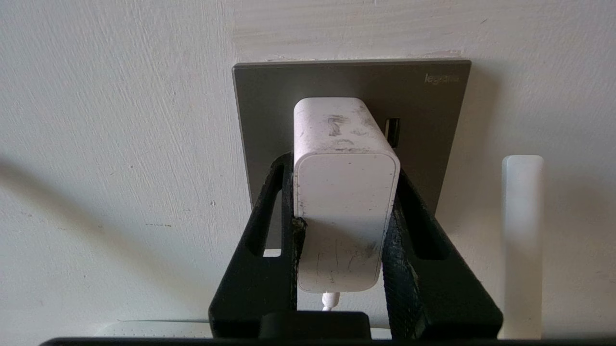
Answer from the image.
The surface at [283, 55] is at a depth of 12 cm.
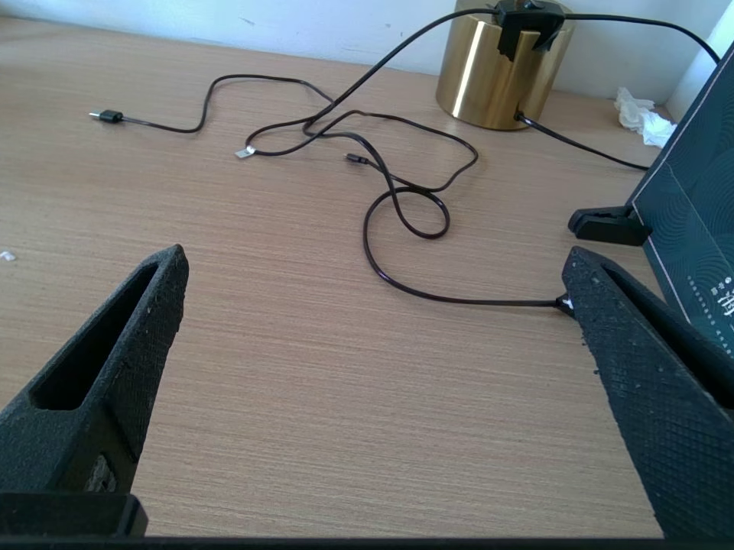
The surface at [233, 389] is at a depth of 29 cm.
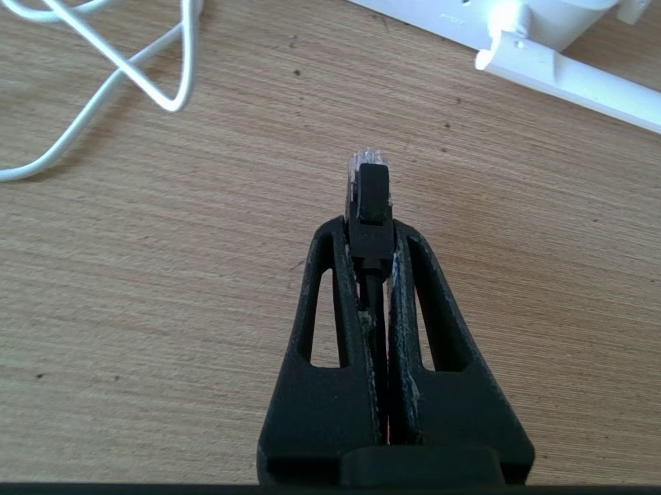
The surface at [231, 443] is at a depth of 12 cm.
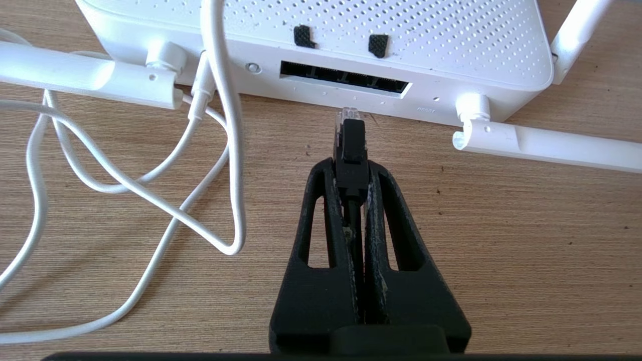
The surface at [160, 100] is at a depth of 12 cm.
